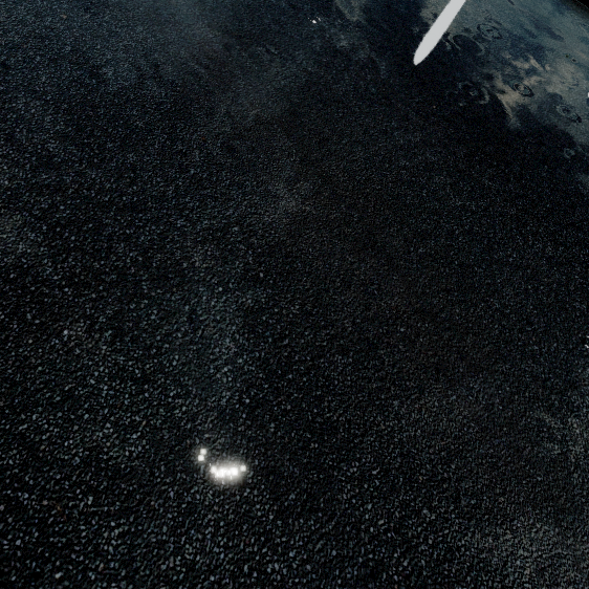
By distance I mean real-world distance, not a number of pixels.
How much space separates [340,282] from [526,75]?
289 cm

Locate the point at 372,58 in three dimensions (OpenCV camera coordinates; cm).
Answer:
(57, -173, 236)

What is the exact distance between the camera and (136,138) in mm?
1574

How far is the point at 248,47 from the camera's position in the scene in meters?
2.10

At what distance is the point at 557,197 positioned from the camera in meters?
2.06

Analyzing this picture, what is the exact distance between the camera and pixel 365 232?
1.60 meters

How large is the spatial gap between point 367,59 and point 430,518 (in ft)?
8.94

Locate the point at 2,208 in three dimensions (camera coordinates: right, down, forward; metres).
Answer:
(-1.11, -0.33, 1.29)

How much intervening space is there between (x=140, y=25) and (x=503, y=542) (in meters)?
3.04

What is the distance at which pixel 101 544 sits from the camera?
93 cm

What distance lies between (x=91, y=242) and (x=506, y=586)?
6.01 feet

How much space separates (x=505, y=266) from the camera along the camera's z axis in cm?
169

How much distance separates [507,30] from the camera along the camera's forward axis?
3143 millimetres

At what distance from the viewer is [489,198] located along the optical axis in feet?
6.28

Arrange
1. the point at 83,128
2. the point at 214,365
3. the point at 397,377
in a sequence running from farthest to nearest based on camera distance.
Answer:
1. the point at 83,128
2. the point at 397,377
3. the point at 214,365

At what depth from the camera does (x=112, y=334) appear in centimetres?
117

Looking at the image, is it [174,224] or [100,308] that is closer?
[100,308]

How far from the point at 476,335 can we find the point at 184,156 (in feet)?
5.16

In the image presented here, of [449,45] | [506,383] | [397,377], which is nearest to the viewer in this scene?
[397,377]

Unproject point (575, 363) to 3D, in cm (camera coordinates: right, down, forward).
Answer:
(128, 31, 151)

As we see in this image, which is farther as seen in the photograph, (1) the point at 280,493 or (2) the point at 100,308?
(2) the point at 100,308

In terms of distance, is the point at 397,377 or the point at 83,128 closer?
the point at 397,377

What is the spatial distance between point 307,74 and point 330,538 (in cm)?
239
